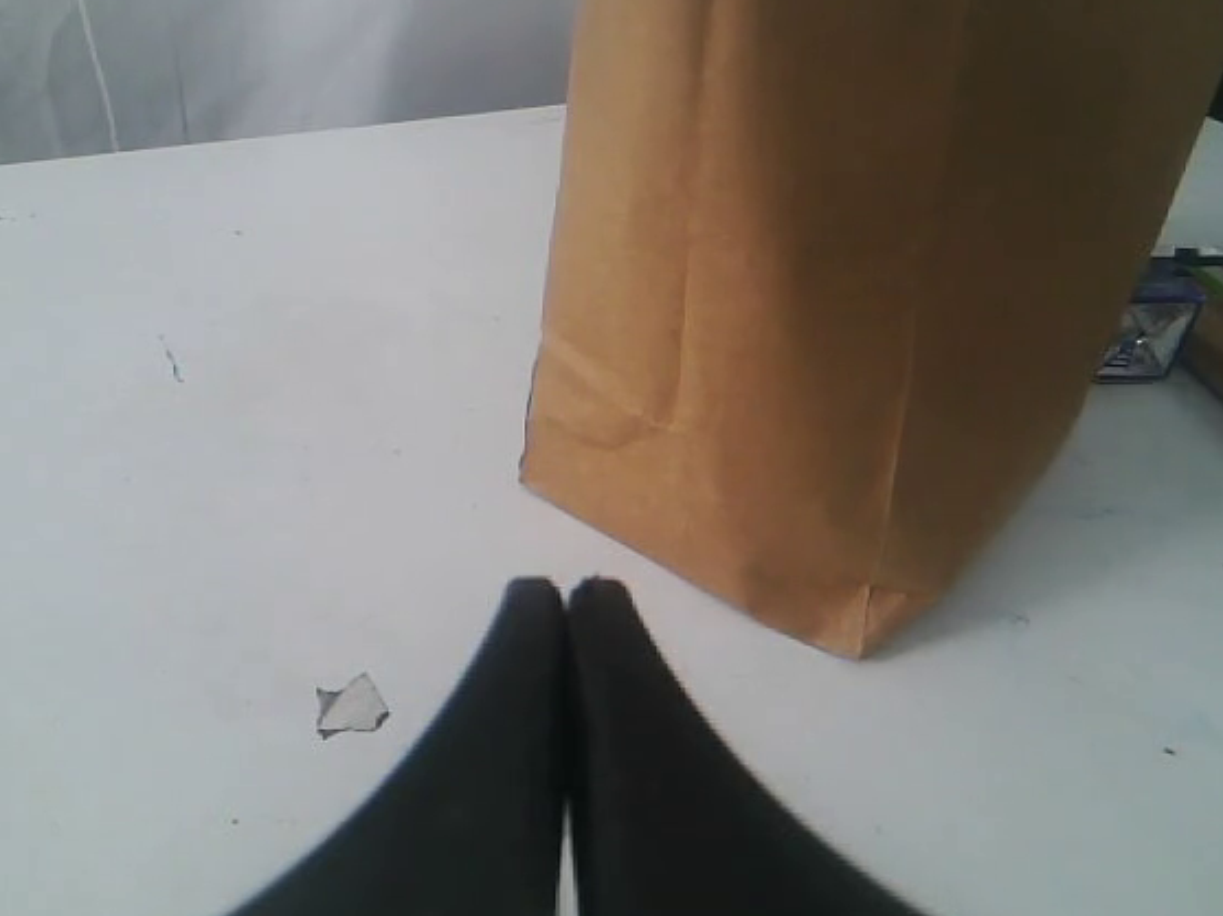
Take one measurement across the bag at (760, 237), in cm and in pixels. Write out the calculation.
Real size ≈ 16.1 cm
Endpoints: (557, 212), (1134, 284)
Size in pixels = sqrt((1134 - 557)^2 + (284 - 212)^2) = 581 px
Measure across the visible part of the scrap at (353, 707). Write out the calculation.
Real size ≈ 1.9 cm
Endpoints: (316, 720), (383, 697)
Size in pixels = sqrt((383 - 316)^2 + (720 - 697)^2) = 71 px
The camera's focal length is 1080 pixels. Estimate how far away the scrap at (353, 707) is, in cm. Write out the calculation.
Distance from the camera = focal length * real size / size in pixels = 1080 * 1.9 / 71 = 28.9 cm
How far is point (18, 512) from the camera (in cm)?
38.1
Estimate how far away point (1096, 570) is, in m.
0.384
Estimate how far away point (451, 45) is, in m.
0.764
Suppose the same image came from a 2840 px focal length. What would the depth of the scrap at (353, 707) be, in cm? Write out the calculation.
Distance from the camera = focal length * real size / size in pixels = 2840 * 1.9 / 71 = 76.0 cm
